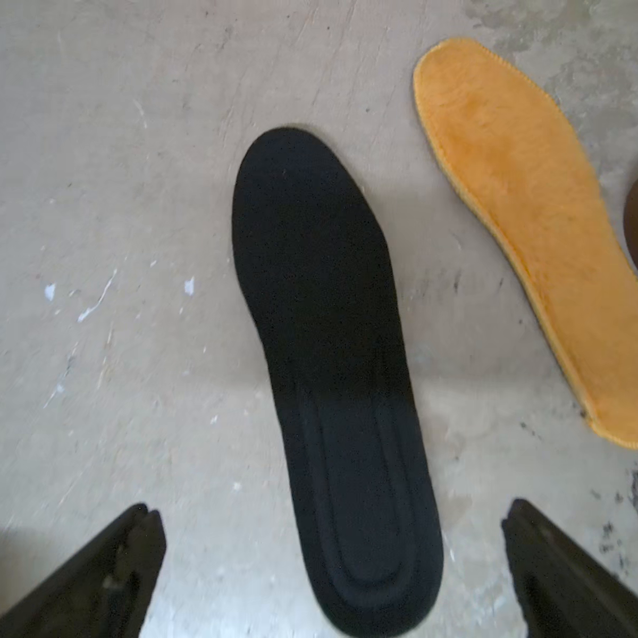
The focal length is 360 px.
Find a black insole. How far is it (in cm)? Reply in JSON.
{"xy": [309, 242], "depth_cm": 18.8}
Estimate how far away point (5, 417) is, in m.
0.176
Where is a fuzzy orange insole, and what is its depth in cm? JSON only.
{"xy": [511, 158], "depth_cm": 19.8}
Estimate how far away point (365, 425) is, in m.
0.175
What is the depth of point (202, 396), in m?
0.181
